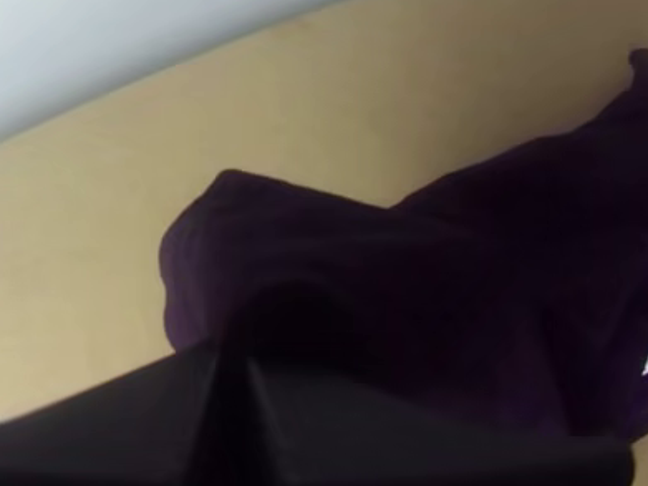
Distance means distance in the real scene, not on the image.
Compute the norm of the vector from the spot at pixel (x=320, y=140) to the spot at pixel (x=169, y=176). about 11.5 cm
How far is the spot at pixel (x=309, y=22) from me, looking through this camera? about 50.9 cm
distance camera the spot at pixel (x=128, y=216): about 38.9 cm
